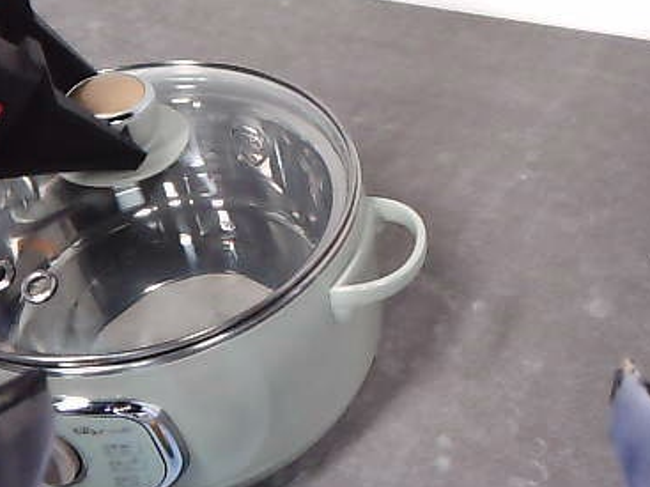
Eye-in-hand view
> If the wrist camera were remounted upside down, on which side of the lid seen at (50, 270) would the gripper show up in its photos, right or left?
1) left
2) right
1
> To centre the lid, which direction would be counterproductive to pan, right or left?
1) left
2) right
2
